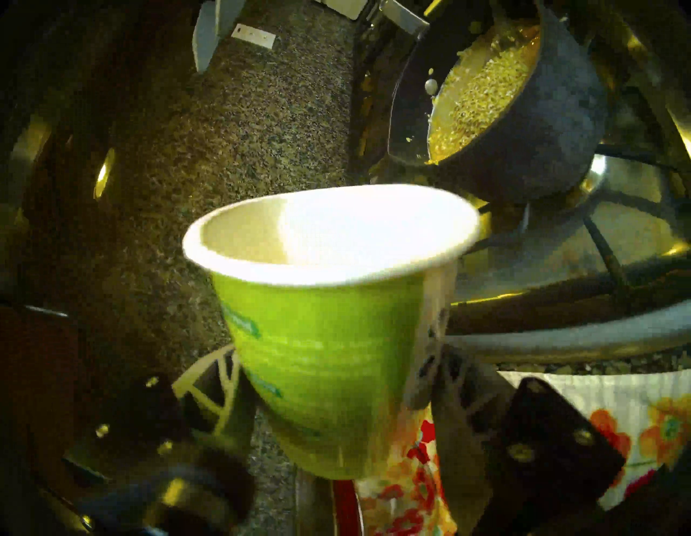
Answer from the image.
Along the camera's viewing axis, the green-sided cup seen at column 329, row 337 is 5.7 centimetres out.
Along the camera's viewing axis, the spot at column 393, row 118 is 22.3 centimetres out.
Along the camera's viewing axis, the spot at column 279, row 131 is 56.7 centimetres out.
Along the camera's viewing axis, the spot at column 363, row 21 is 67.4 centimetres out.
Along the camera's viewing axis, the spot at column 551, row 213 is 18.7 centimetres out.
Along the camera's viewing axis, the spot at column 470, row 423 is 6.7 centimetres out.
